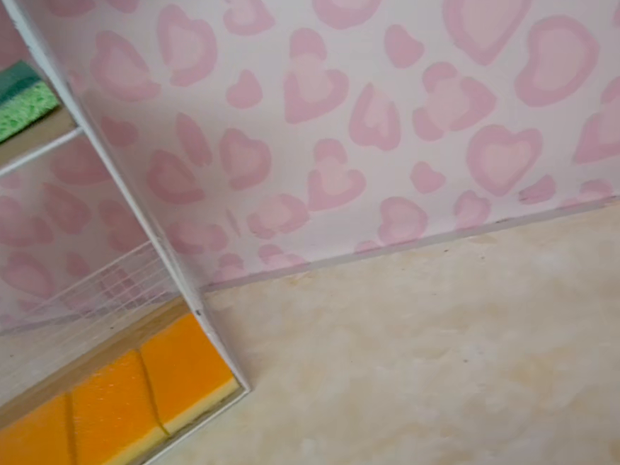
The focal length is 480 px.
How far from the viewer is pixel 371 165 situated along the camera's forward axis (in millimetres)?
511

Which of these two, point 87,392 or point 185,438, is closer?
point 185,438

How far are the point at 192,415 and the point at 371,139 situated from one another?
0.301 m

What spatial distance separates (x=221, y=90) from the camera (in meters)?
0.494

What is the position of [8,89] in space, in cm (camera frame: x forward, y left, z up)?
(29.9, 17.1, 7.4)

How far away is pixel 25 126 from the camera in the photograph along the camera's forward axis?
12.01 inches

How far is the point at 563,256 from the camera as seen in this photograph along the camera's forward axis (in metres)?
0.425

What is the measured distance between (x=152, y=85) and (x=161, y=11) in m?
0.065

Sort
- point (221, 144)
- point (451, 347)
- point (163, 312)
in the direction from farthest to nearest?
point (163, 312)
point (221, 144)
point (451, 347)

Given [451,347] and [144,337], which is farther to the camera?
[144,337]

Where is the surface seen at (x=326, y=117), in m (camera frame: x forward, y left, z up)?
(0.492, -0.019, 0.104)

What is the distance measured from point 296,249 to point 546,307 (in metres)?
0.292

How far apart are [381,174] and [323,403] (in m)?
0.237

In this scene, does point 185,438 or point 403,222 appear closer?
point 185,438

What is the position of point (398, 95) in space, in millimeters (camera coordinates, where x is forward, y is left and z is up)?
(469, -87, 120)

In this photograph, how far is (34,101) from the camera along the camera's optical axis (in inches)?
11.85

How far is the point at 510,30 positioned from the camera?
0.424 meters

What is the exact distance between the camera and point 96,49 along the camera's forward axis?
49.2 cm

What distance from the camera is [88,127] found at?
0.313 meters

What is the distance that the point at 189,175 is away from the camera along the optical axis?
54.8 cm

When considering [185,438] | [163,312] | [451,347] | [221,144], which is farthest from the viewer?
[163,312]

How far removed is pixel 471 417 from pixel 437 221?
0.804ft

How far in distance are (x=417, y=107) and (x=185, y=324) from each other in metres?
0.307
